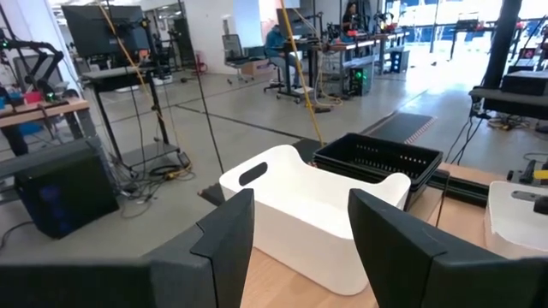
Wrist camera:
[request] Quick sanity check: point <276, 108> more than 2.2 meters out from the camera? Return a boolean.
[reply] true
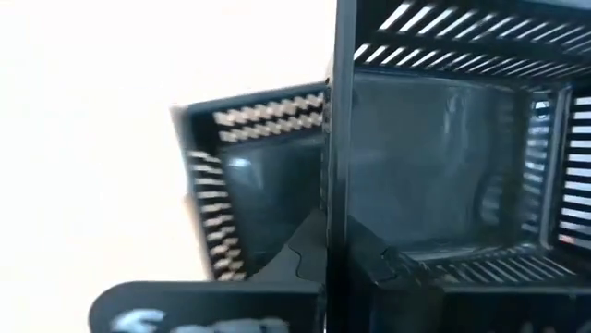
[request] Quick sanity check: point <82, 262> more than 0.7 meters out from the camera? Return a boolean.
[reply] false
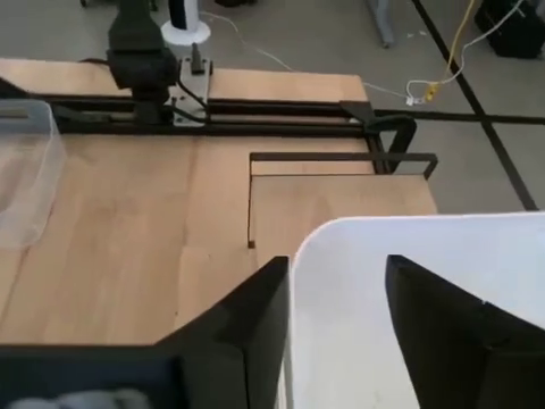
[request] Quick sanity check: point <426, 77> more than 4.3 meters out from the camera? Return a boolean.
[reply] false
